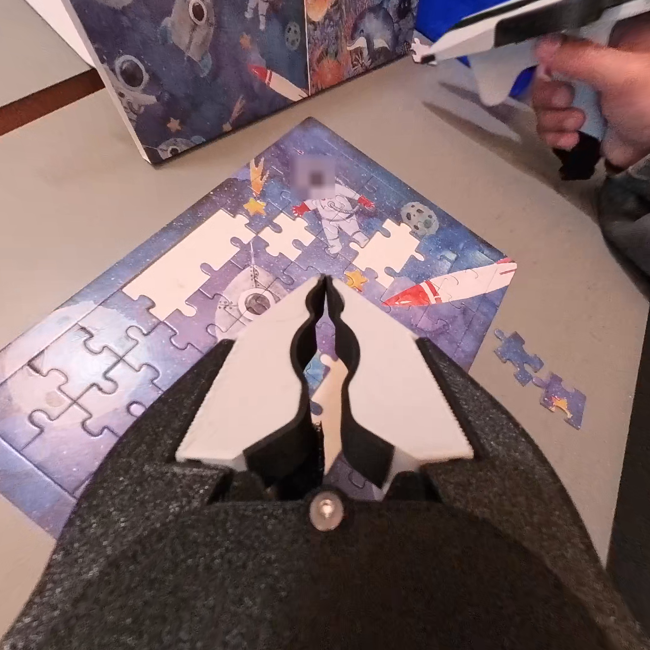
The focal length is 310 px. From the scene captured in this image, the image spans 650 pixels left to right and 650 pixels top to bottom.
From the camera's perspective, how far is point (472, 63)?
0.799 ft

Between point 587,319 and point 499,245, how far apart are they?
0.301 feet

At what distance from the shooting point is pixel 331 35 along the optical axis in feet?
0.796

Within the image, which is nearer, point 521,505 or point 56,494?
point 521,505

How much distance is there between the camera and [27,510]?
0.471ft

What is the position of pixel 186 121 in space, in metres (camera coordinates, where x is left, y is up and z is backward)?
(0.094, 0.139, -0.205)

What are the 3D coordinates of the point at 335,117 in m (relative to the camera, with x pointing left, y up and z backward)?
(-0.009, 0.183, -0.264)

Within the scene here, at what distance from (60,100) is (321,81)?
0.197 meters

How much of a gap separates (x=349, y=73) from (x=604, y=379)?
1.103 ft

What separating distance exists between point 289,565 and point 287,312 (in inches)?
2.86

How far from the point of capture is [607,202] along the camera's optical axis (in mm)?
283

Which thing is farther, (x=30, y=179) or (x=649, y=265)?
(x=649, y=265)

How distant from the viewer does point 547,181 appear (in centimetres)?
29.7

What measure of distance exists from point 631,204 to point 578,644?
0.360 m

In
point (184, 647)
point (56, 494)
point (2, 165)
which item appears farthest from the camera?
point (2, 165)

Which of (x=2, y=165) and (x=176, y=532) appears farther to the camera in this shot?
(x=2, y=165)

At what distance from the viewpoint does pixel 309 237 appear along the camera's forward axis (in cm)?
22.0

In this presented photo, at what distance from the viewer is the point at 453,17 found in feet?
1.015

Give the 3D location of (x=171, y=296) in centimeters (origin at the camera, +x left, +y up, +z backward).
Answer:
(9.1, 1.8, -18.6)

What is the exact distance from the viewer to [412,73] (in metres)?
0.310

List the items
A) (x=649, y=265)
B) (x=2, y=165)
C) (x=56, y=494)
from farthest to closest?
(x=649, y=265) > (x=2, y=165) > (x=56, y=494)

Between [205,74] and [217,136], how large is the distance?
0.040 meters

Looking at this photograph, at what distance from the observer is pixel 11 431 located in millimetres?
151
